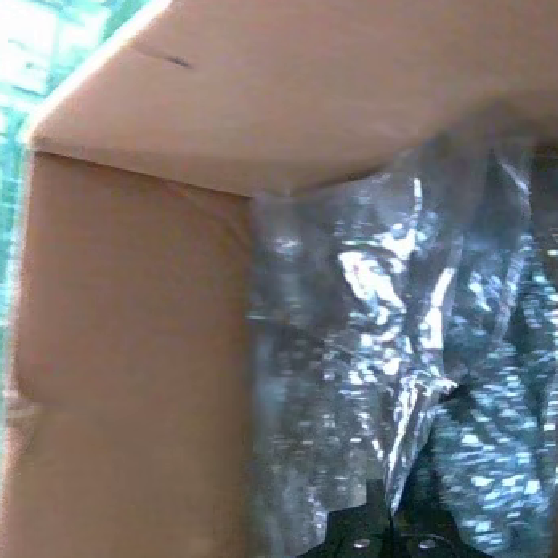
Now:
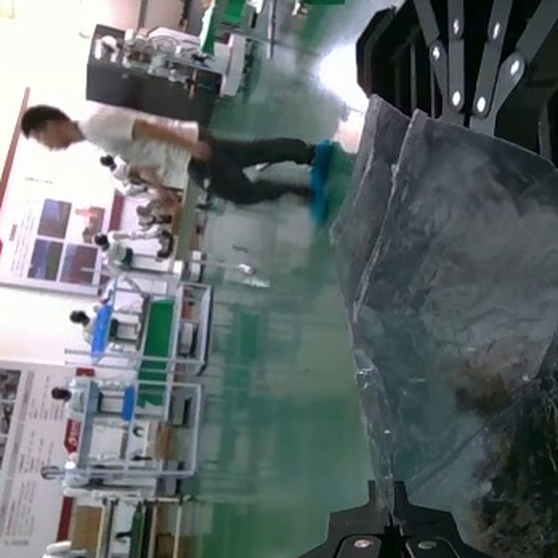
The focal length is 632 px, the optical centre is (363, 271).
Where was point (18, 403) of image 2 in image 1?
out of view
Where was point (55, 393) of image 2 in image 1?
out of view
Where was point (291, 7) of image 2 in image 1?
out of view
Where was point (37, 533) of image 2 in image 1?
out of view
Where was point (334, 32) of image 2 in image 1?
out of view
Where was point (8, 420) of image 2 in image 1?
out of view
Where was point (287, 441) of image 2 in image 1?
hidden
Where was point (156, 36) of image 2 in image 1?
out of view
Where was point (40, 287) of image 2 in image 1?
out of view
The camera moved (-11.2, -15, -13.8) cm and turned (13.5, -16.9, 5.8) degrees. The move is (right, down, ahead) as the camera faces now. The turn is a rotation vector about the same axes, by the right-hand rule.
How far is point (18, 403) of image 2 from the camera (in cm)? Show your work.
Same point in image 1: out of view, so can't triangulate
Depth by eye ≈ 690.0 cm
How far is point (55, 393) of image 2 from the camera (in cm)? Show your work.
Same point in image 1: out of view, so can't triangulate
Depth by eye ≈ 651.6 cm
